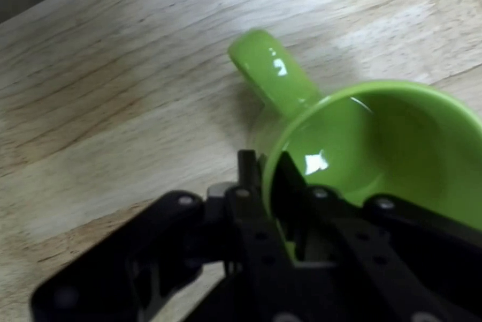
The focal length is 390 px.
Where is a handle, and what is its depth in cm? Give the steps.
Position in the image: (275, 76)
Edge pixels: (253, 89), (292, 57)
Apparent size = √((292 − 253)² + (89 − 57)²) = 50 px
Physical size ≈ 2.2 cm
Depth = focal length × physical size ÷ apparent size = 390 × 2.2 ÷ 50 = 17.2 cm
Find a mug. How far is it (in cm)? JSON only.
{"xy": [384, 137], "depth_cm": 21.7}
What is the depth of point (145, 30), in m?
0.236
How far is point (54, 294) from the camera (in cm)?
8.4
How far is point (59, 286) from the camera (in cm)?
8.7
